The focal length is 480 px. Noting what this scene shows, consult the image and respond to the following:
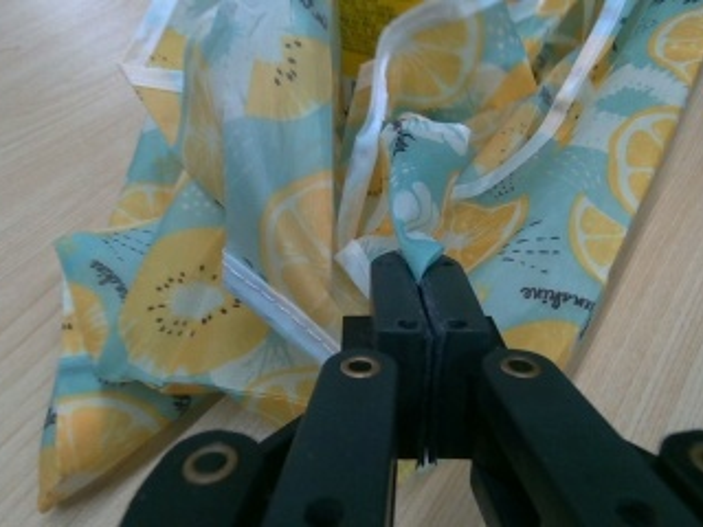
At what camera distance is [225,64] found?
131 mm

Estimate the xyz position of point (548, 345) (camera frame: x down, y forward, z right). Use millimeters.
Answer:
(23, 134, 56)

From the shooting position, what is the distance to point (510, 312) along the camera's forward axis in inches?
5.60

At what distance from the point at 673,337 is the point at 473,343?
12.7 cm

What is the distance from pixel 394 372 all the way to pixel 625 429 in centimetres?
11.8

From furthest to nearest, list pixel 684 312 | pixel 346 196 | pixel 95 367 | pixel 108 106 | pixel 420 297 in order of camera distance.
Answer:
pixel 108 106 > pixel 684 312 > pixel 95 367 > pixel 346 196 > pixel 420 297

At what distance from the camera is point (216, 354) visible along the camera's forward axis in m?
0.143

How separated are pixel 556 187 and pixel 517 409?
12.2cm

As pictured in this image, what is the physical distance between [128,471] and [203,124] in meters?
0.110

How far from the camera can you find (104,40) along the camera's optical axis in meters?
0.273

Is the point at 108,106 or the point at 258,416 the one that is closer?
the point at 258,416

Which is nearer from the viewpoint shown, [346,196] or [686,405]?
[346,196]

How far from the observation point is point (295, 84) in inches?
4.87

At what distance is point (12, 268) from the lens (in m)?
0.192

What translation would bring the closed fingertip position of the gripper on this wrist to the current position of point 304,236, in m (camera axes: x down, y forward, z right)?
(-0.014, 0.007, -0.024)

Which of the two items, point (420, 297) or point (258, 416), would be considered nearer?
point (420, 297)

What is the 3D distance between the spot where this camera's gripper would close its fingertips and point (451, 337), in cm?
3.5

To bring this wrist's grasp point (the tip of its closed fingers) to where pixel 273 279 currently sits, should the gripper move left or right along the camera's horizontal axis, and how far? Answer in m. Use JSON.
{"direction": "left", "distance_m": 0.033}

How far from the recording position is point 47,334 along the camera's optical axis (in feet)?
0.577

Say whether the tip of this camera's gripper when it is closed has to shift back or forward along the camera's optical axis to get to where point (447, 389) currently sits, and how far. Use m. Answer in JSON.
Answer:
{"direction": "back", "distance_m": 0.033}

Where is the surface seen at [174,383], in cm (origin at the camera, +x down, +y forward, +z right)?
(3.6, 14.5, -5.3)

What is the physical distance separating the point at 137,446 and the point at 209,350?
4.0cm

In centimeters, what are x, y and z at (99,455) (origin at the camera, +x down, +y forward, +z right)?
(5.6, 14.0, -7.3)

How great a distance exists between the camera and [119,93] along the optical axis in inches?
9.74

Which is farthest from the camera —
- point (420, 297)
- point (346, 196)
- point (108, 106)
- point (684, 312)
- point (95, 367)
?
point (108, 106)

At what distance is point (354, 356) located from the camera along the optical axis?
0.248ft

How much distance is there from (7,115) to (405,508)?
0.853ft
